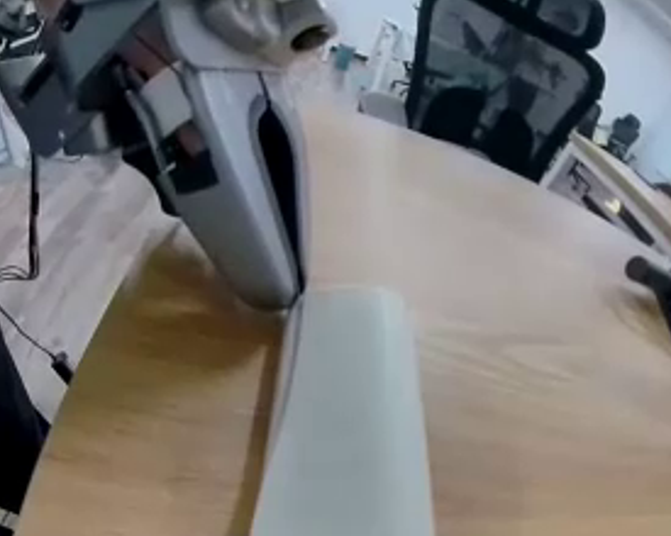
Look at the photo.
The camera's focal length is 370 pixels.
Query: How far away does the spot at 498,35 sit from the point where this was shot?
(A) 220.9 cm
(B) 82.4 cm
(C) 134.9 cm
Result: B
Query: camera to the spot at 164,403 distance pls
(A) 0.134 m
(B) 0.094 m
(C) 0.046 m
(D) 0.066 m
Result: A
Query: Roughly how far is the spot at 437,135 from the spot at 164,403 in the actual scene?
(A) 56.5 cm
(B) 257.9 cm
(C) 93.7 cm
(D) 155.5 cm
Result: C
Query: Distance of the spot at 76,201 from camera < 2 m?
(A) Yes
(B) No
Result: A
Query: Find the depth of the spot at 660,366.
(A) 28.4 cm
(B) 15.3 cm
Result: A
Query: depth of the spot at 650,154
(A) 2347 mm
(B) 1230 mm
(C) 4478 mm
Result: C
